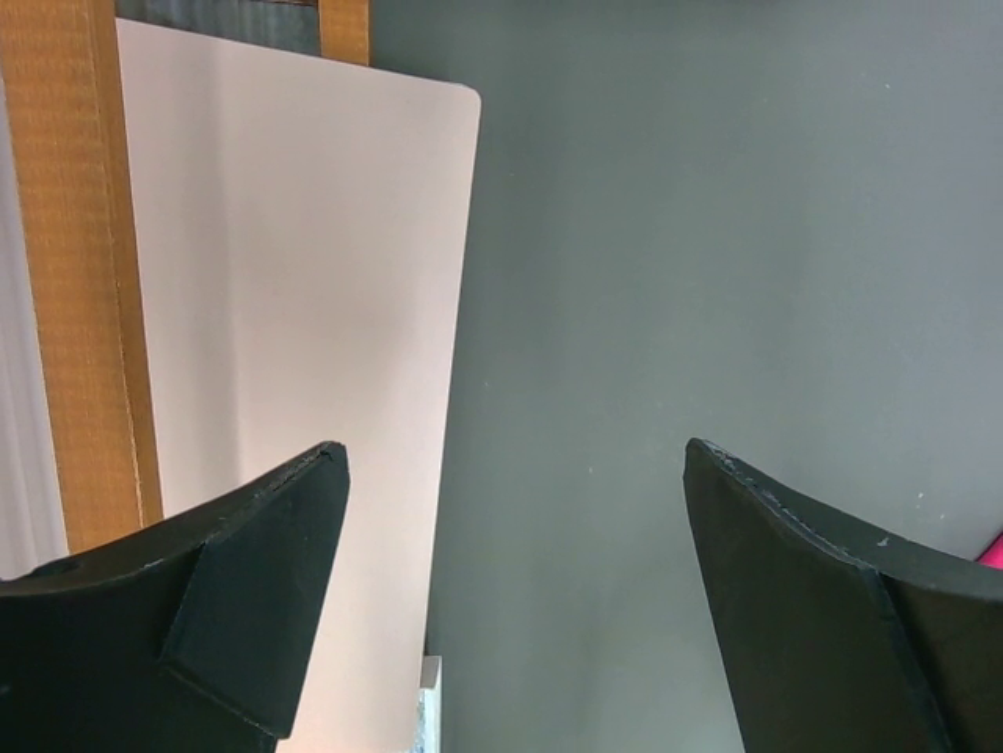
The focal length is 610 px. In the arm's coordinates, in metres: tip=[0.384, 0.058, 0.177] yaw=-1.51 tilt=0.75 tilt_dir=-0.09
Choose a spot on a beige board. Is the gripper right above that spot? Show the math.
Beige board: pixel (301, 184)
Spot straight below the gripper: (475, 375)
Offset right in the image ~ -0.071 m
Offset up in the image ~ 0.084 m
Image right, in the arm's axes = (cos(yaw), sin(yaw)) = (cos(-1.51), sin(-1.51)) = (0.061, -0.998)
Image up, in the arm's axes = (-sin(yaw), cos(yaw)) = (0.998, 0.061)
Move = offset right * image right + offset up * image up = -0.071 * (0.061, -0.998) + 0.084 * (0.998, 0.061) = (0.080, 0.076) m
Goal = tip + move = (0.384, 0.058) + (0.080, 0.076) = (0.464, 0.134) m
Distance to move = sqrt(0.080**2 + 0.076**2) = 0.110 m
Lined up (within 0.02 m)? 0.110 >= 0.02, so no
